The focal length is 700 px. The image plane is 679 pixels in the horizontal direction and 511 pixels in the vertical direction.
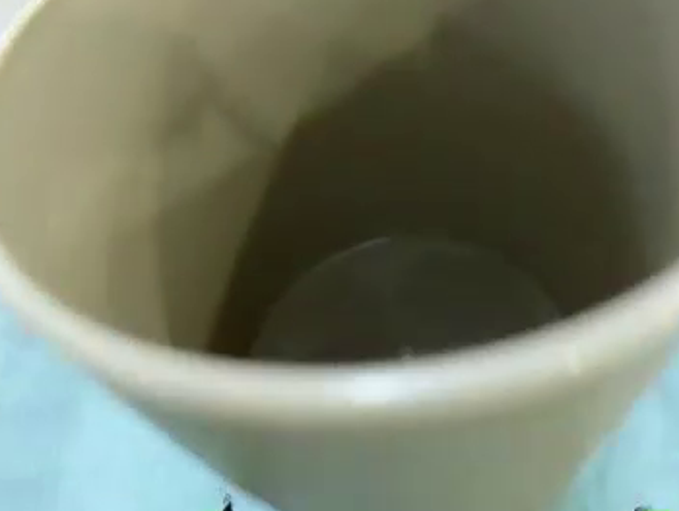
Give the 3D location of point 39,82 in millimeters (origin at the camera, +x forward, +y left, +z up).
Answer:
(82, 38, 22)

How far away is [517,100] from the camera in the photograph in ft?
0.369

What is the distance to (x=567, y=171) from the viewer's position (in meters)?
0.112

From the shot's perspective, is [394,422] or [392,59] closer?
[394,422]

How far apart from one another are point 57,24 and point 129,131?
2.1 centimetres

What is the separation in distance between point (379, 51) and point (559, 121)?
0.032 meters

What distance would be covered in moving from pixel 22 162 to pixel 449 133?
74 millimetres

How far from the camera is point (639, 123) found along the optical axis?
0.093 meters

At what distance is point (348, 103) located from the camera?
0.122m

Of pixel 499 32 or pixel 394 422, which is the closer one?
pixel 394 422

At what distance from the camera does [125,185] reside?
0.332ft

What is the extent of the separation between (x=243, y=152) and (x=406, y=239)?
4.0 cm

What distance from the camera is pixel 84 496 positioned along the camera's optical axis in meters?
0.206

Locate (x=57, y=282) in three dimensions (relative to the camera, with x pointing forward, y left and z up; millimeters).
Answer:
(80, 34, -3)

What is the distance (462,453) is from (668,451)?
166 millimetres

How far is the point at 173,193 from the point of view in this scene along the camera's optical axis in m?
0.111

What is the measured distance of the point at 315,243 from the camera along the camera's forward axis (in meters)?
0.138

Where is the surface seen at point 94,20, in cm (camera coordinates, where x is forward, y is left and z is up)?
(8.8, 3.3, 3.2)

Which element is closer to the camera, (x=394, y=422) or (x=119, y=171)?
(x=394, y=422)

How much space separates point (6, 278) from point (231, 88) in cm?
6.3

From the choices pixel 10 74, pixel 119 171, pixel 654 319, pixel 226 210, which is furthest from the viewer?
pixel 226 210

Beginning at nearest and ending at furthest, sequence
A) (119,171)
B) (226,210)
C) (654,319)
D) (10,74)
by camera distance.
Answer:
(654,319)
(10,74)
(119,171)
(226,210)

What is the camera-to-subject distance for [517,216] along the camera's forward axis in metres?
0.128
